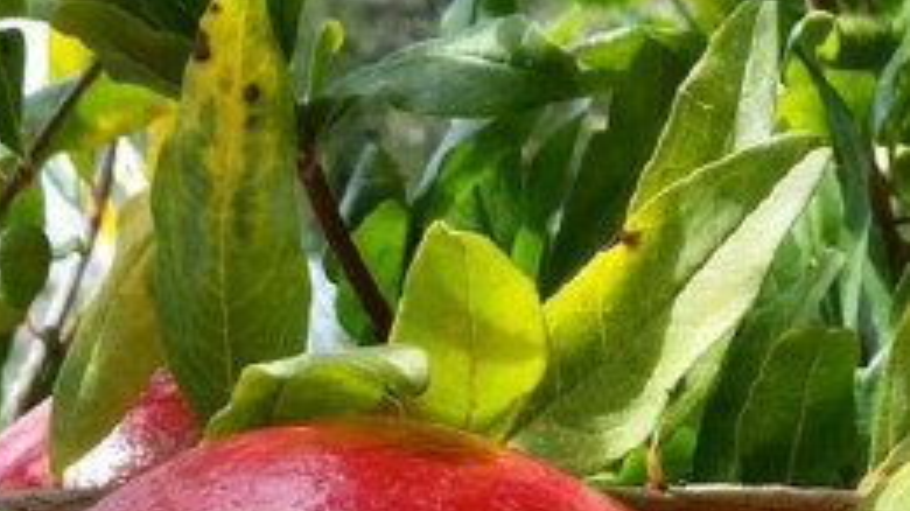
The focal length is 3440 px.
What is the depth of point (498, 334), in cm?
33.6
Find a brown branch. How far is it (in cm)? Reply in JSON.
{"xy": [68, 505], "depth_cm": 34.4}
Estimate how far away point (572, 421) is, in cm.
34.5
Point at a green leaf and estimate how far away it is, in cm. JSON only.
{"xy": [229, 204], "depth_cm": 33.9}
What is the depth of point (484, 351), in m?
0.34
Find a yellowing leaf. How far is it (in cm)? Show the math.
Position in the image: (470, 330)
Endpoints: (442, 222), (498, 435)
Size in the image = √((498 - 442)² + (435 - 222)²) = 220 px
Real size ≈ 2.2 cm
Distance from the camera = focal length · real size / size in the image = 3440 · 2.2 / 220 = 34.4 cm
